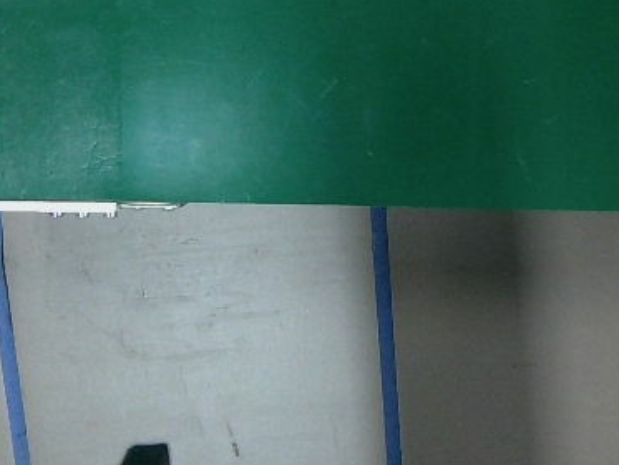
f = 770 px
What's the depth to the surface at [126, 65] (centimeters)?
approx. 40.3 cm
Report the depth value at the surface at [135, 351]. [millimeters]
approx. 505 mm
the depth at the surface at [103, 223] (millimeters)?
approx. 490 mm
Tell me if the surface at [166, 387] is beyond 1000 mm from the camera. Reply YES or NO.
NO
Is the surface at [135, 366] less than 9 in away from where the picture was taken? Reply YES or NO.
NO
